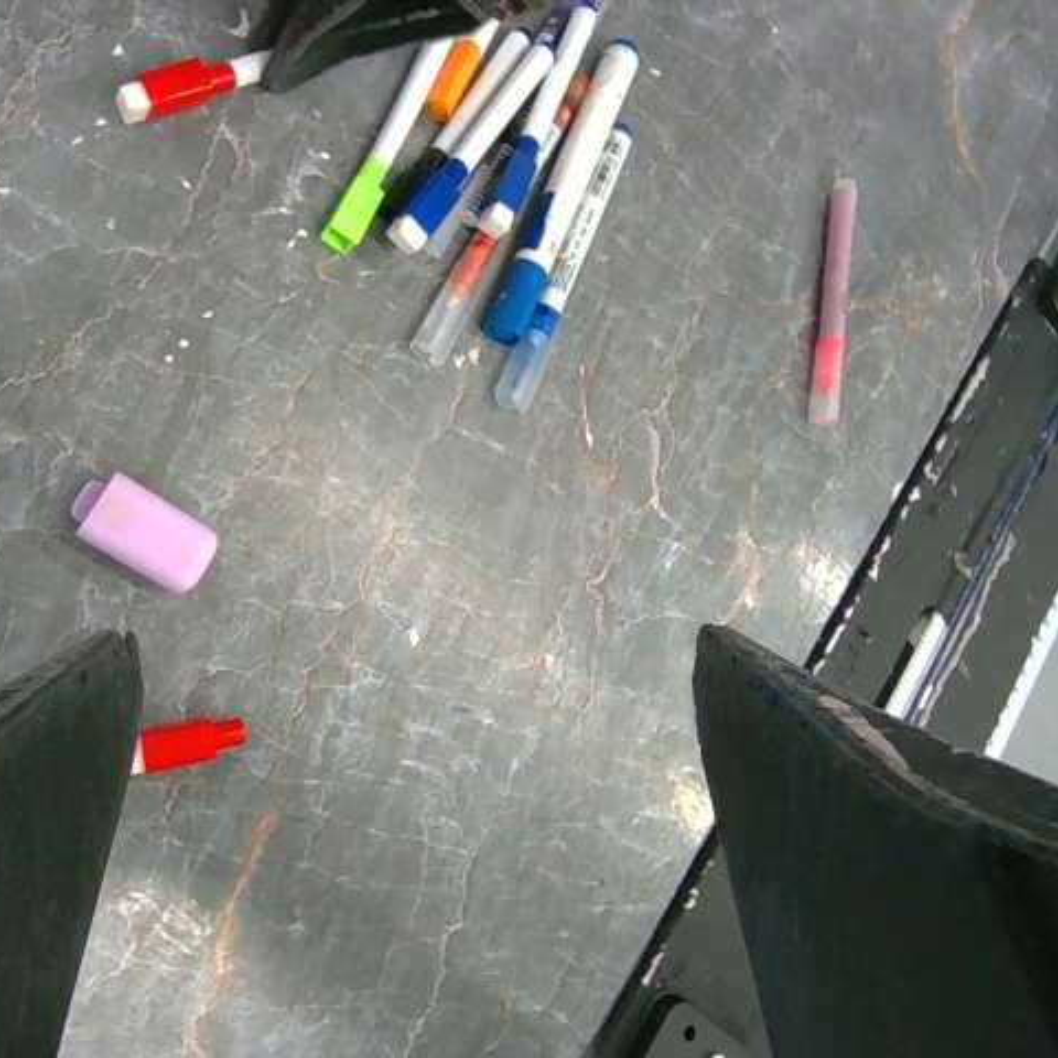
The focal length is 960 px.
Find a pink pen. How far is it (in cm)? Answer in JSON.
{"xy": [840, 214], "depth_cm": 44.7}
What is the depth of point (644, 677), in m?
0.39
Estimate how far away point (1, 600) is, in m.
0.29
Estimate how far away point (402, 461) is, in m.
0.35
